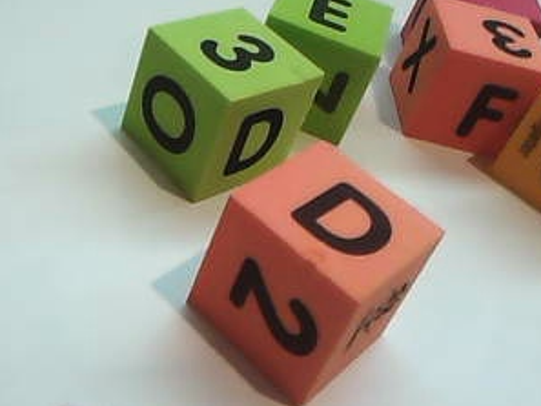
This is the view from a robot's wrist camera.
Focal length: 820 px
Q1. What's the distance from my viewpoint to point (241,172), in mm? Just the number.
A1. 323

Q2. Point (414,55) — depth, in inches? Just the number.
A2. 16.1

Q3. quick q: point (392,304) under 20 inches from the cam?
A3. yes

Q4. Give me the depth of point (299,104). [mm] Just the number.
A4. 316

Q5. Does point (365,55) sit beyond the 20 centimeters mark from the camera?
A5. yes

